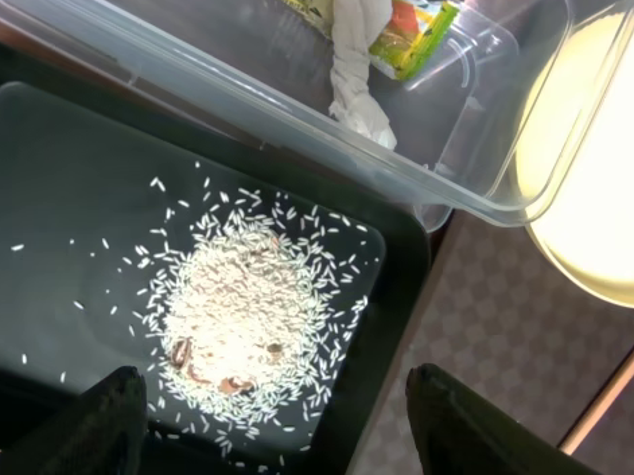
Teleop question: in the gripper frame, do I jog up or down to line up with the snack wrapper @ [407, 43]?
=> It's up in the gripper's frame.
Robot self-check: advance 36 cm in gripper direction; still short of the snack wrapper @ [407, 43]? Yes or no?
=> No
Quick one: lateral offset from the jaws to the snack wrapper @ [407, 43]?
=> My estimate is 8 cm to the right.
